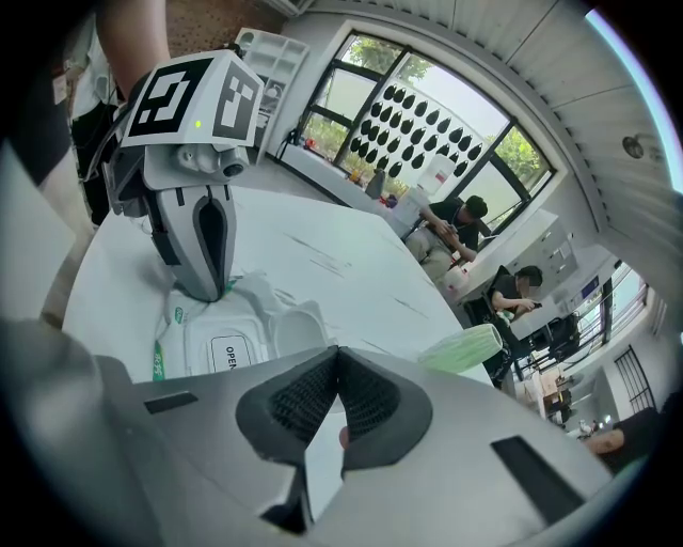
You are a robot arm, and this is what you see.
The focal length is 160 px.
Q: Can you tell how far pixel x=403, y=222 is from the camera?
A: I'd estimate 185 cm.
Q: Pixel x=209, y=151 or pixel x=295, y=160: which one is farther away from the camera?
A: It's pixel x=295, y=160.
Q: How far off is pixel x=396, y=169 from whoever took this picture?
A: 206 cm.
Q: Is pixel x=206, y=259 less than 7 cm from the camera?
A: No
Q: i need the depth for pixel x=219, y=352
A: That's 10 cm.
